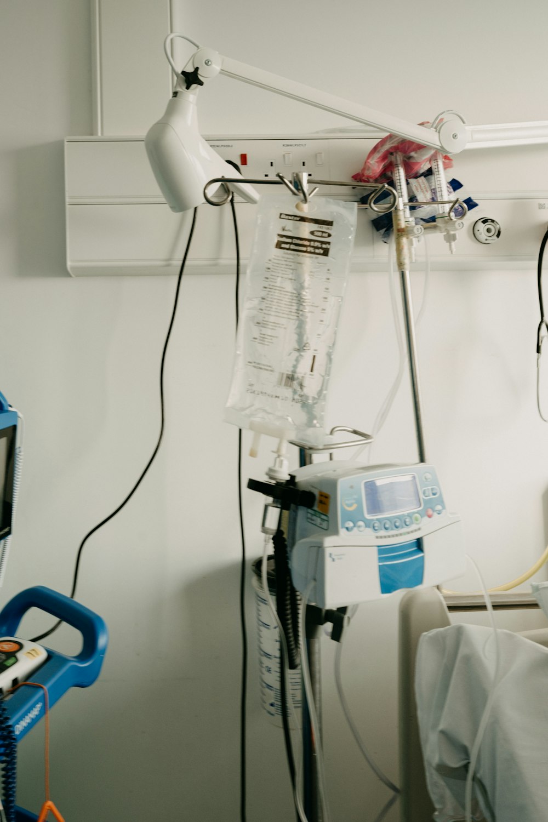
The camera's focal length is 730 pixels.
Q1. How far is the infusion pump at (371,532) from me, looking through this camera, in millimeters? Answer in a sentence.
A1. In camera coordinates, the infusion pump at (371,532) has a depth of 888 millimeters.

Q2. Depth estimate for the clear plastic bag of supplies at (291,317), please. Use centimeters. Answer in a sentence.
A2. The clear plastic bag of supplies at (291,317) has a depth from the camera of 97.3 centimeters.

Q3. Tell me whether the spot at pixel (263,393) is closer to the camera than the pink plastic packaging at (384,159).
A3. yep

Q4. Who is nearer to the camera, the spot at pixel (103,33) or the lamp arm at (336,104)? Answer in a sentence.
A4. In this photo, of the spot at pixel (103,33) and the lamp arm at (336,104), the one closer to the camera is the lamp arm at (336,104).

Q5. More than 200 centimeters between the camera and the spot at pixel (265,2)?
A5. nope

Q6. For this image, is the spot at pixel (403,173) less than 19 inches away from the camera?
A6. nope

